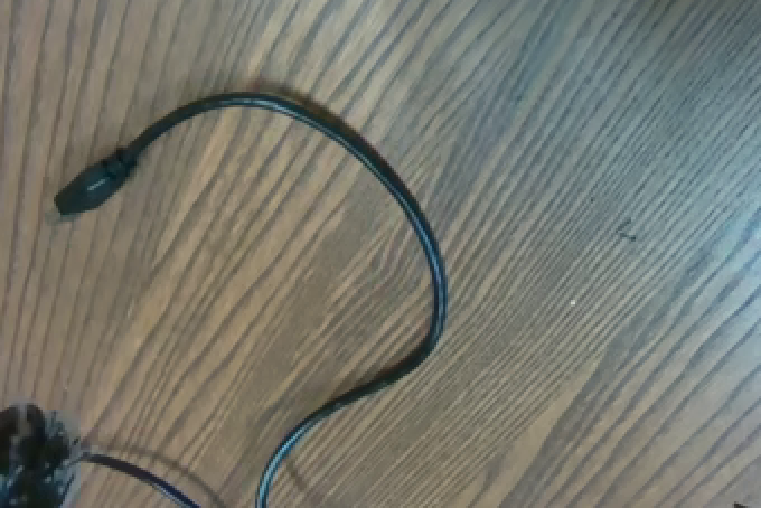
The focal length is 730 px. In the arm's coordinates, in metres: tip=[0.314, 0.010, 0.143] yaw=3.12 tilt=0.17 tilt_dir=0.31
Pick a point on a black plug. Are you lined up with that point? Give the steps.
Black plug: at (97, 182)
Spot straight below the gripper: (513, 69)
Offset right in the picture ~ -0.157 m
Offset up in the picture ~ -0.054 m
Picture right, in the arm's axes = (cos(yaw), sin(yaw)) = (cos(3.12), sin(3.12)) = (-1.000, 0.022)
Picture up, in the arm's axes = (-sin(yaw), cos(yaw)) = (-0.022, -1.000)
Move = offset right * picture right + offset up * picture up = -0.157 * (-1.000, 0.022) + (-0.054) * (-0.022, -1.000) = (0.158, 0.051) m
Goal = tip + move = (0.314, 0.010) + (0.158, 0.051) = (0.472, 0.061) m
Length of the move = sqrt(0.158**2 + 0.051**2) = 0.166 m
Lined up (within 0.02 m)? 0.166 >= 0.02, so no
